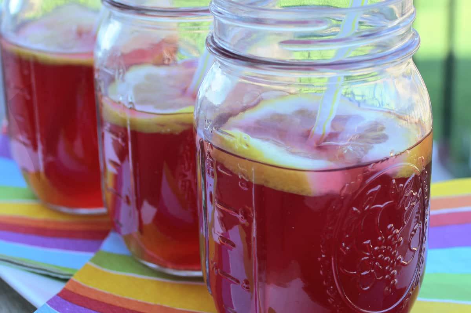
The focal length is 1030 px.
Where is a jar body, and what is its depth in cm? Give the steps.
Location: (151, 134)
Edges: (144, 20), (159, 268)
Size in the image = √((159 - 144)² + (268 - 20)²) = 248 px
True size ≈ 10.3 cm
Distance from the camera = focal length · true size / size in the image = 1030 · 10.3 / 248 = 42.8 cm
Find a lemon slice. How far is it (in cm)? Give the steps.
Location: (305, 161)
Edges: (217, 146), (422, 137)
Size in the image = √((422 - 217)² + (146 - 137)²) = 205 px
True size ≈ 7.3 cm
Distance from the camera = focal length · true size / size in the image = 1030 · 7.3 / 205 = 36.7 cm
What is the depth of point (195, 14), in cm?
40.9
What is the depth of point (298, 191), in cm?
36.0
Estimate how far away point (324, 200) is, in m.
0.36
